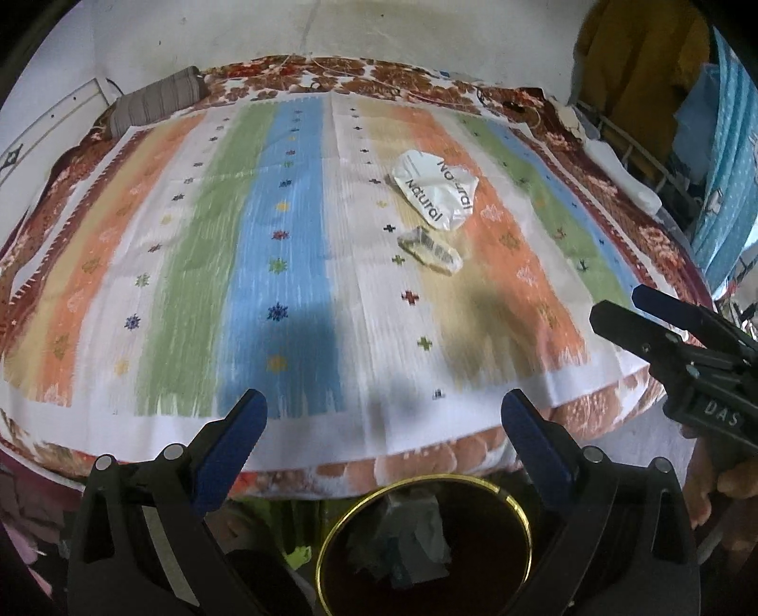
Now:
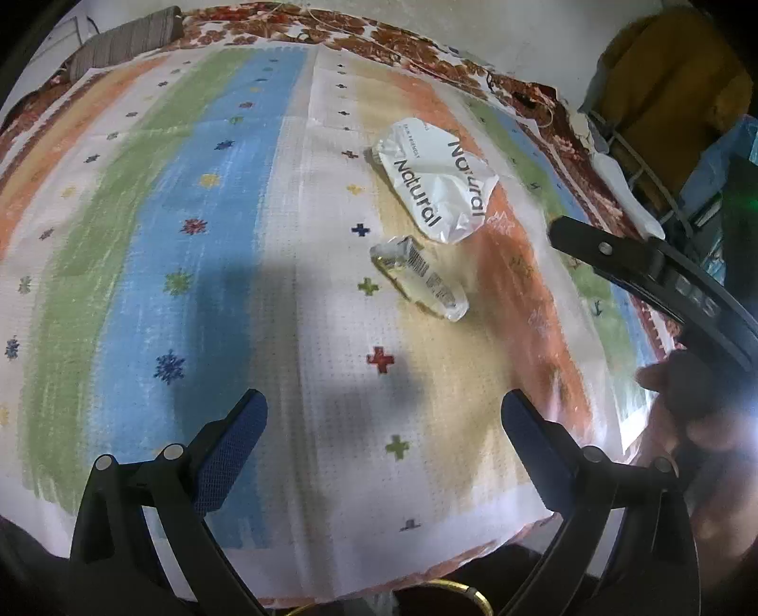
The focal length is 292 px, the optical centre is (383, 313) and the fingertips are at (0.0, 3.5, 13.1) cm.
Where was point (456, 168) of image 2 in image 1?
[446, 179]
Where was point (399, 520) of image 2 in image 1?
[430, 391]
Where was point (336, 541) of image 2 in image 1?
[388, 406]
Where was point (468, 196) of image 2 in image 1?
[458, 196]
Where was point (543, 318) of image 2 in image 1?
[530, 273]
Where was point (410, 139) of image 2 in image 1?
[412, 164]
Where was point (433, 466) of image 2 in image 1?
[450, 356]
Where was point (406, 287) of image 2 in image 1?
[422, 257]
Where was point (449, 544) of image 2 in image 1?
[470, 414]
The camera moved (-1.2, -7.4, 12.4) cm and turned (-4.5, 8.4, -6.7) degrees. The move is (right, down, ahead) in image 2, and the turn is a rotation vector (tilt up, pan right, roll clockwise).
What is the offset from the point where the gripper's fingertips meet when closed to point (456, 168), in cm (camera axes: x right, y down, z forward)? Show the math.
Match in image 1: (446, 179)
Lens distortion: large, but it has little effect on this depth
Without the rotation = (446, 179) rotated by (4.5, -8.4, 6.7) degrees = (421, 160)
Shift in x = 421 − 456 = -35 px
Pixels from centre = 421 − 383 = 38 px
Depth = (focal length × move right − pixels from centre × move ahead) / shift = (292 × (-1.2) − 38 × 12.4) / (-35) = (-350.4 − 471.2) / (-35) = -821.6 / (-35) = 23.5 cm
Right of the camera ≈ 6.6 cm
Down from the camera ≈ -13.1 cm
Offset = (right, down, depth) − fingertips = (6.6, -13.1, 23.5) − (0.0, 3.5, 13.1) = (6.6, -16.6, 10.4) cm
Between the fingers? no
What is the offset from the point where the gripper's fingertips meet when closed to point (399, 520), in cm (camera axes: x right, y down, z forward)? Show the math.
Match in image 1: (430, 391)
Lens distortion: too large to triangulate
Depth by eye ≈ 14.7 cm
Right of the camera ≈ 1.0 cm
Down from the camera ≈ 12.8 cm
Offset = (right, down, depth) − fingertips = (1.0, 12.8, 14.7) − (0.0, 3.5, 13.1) = (1.0, 9.3, 1.6) cm
Between the fingers? no
